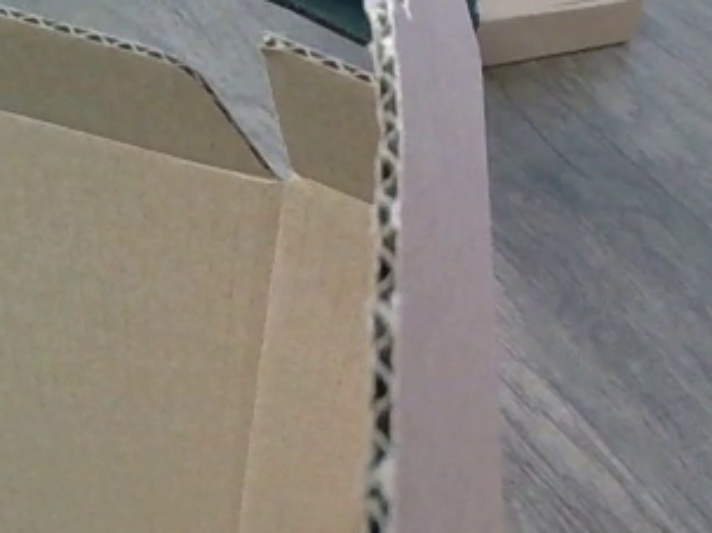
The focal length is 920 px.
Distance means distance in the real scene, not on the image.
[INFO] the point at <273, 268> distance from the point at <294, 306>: 9 mm
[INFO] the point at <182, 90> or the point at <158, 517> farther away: the point at <158, 517>
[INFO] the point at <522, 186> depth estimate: 474 mm
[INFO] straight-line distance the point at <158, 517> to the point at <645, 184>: 340 mm
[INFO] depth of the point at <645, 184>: 480 mm
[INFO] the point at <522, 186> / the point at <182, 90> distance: 341 mm
